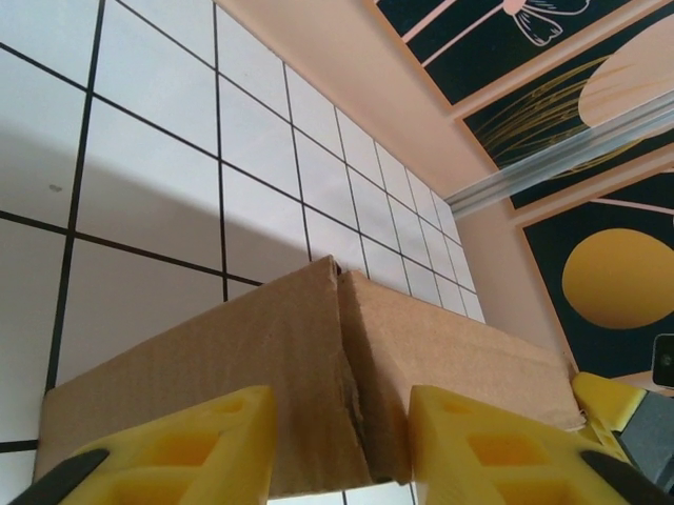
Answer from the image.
Input: I want to know how far the plain brown corrugated cardboard box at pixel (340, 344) is from the camera. [cm]
Output: 9.3 cm
Input: In the gripper frame, what is the left/right and up/down move toward the plain brown corrugated cardboard box (cm)?
Output: 0.0 cm left, then 1.3 cm up
